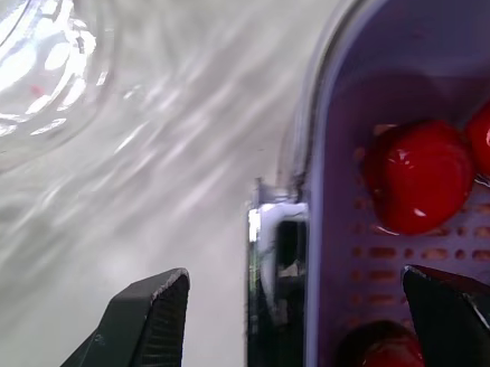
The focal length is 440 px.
The colander handle or the cherries, which one's closer? The colander handle.
What width must the gripper clear to close on the cherries (meters)? 0.029 m.
Please compute the straight-line distance between the cherries and the colander handle. (in meters) 0.067 m.
